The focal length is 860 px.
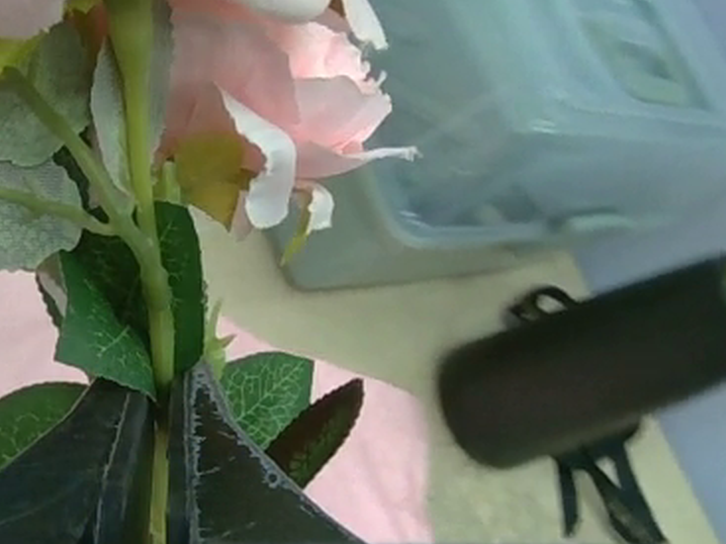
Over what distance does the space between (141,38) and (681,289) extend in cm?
50.5

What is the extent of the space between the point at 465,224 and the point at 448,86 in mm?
93

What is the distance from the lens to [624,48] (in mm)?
617

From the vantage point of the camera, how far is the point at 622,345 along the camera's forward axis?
1.901 ft

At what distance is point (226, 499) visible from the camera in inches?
3.24

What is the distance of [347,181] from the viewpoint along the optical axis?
0.532 meters

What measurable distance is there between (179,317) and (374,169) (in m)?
0.405

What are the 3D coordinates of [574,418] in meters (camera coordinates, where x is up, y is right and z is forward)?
(-0.097, 0.137, 0.613)

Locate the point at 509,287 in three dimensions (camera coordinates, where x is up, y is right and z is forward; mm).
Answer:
(-13, 126, 803)

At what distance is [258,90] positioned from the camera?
0.380 feet

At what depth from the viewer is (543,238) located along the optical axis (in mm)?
634

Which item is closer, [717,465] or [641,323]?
[641,323]

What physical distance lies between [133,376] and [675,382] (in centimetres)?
50.7

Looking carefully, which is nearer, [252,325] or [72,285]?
[72,285]

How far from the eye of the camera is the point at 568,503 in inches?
28.60

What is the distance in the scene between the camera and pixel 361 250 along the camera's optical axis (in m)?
0.544

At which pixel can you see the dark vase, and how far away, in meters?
(604, 361), 0.588 meters

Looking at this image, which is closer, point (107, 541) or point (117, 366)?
point (107, 541)
